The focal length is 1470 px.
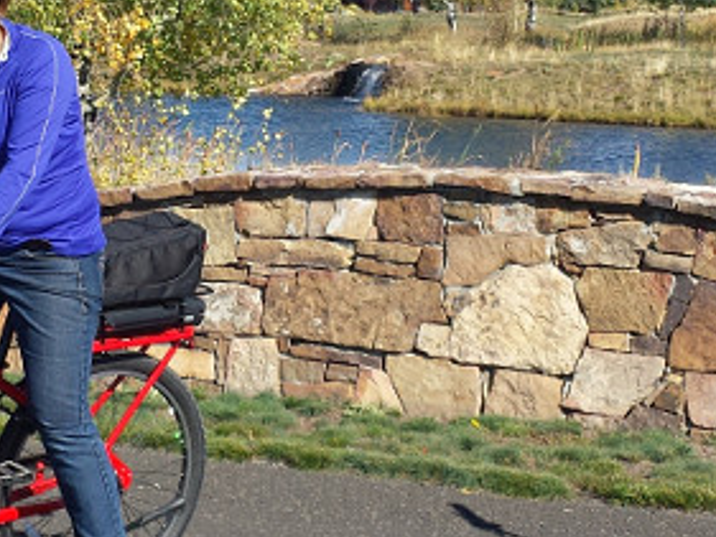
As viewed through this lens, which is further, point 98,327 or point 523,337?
point 523,337

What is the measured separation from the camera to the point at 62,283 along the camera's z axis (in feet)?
13.9

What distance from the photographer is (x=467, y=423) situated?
725 centimetres

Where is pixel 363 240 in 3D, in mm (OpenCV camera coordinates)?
(24, -143, 7494)

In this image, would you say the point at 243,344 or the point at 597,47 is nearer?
the point at 243,344

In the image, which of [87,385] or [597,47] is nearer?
[87,385]

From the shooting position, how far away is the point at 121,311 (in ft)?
15.1

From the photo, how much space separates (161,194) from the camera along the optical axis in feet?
25.2

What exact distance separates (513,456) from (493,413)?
925 mm

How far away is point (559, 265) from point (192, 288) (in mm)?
2883

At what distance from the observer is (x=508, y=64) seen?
4734 cm

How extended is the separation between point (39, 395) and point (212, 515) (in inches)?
58.0

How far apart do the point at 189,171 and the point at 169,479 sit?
34.3 ft

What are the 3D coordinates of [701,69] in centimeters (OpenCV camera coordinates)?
(973, -566, 4242)

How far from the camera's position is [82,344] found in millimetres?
4305

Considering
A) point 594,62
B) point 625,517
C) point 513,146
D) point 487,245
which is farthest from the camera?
point 594,62

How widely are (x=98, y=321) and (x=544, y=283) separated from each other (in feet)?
10.8

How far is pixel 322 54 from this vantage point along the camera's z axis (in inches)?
2311

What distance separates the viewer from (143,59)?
50.6 feet

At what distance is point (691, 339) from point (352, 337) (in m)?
1.66

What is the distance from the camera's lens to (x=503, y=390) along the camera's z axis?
7425mm

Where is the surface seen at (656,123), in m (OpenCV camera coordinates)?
(7.40, -3.64, 37.25)

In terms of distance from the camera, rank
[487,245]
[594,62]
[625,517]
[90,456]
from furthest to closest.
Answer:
[594,62] → [487,245] → [625,517] → [90,456]
